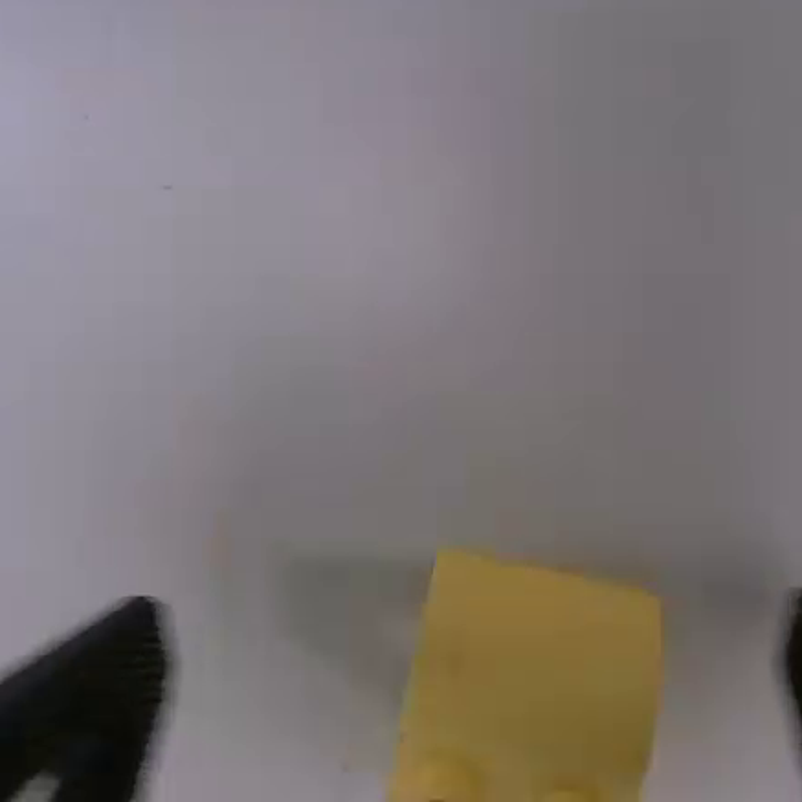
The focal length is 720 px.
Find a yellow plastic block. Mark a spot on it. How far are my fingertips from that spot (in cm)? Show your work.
Where the fingertips would meet: pixel (473, 634), depth ≈ 9.5 cm
Yellow plastic block: pixel (536, 663), depth ≈ 8.7 cm
Forward = object depth - fingertip depth = 8.7 - 9.5 = -0.8 cm
Right of the fingertips ≈ 0.8 cm
Down from the fingertips ≈ 0.1 cm
Distance = sqrt(forward^2 + right^2 + down^2) = sqrt((-0.8)^2 + 0.8^2 + 0.1^2) = 1.1 cm
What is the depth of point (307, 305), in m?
0.10
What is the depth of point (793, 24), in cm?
7.8
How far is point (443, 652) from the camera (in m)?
0.09
